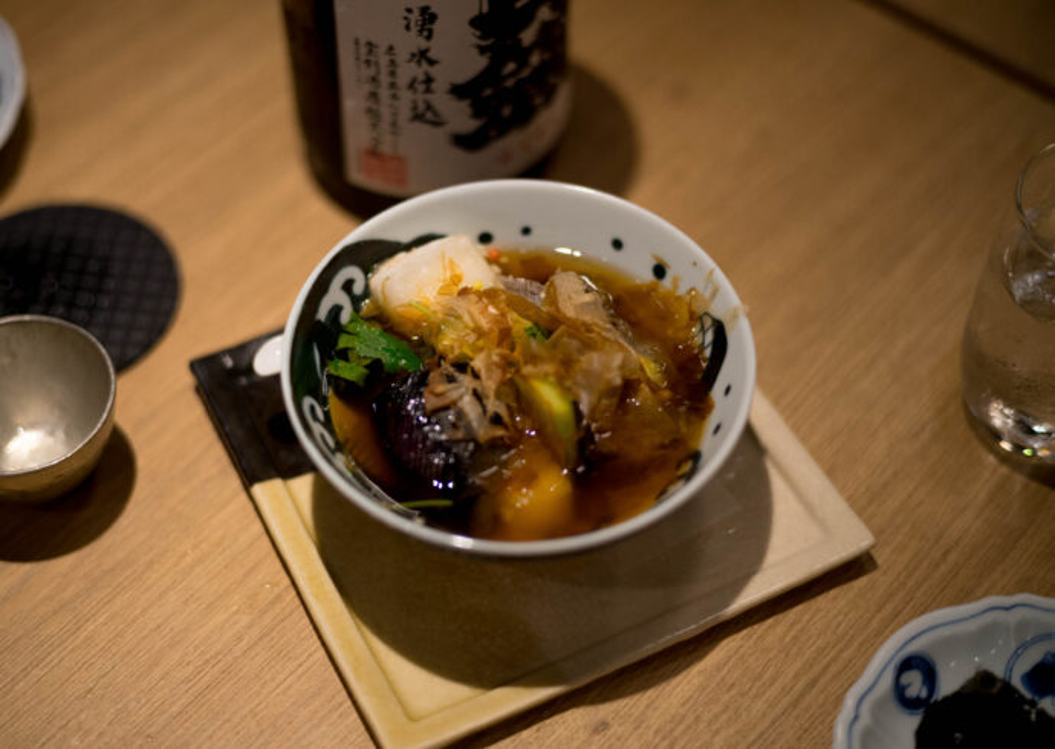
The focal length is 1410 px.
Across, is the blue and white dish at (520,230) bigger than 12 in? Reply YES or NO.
NO.

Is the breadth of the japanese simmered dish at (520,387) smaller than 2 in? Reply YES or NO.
NO.

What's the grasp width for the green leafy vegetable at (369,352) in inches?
1.0 in.

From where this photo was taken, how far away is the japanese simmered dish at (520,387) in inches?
17.1 in.

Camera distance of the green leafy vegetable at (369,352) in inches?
17.7 in.

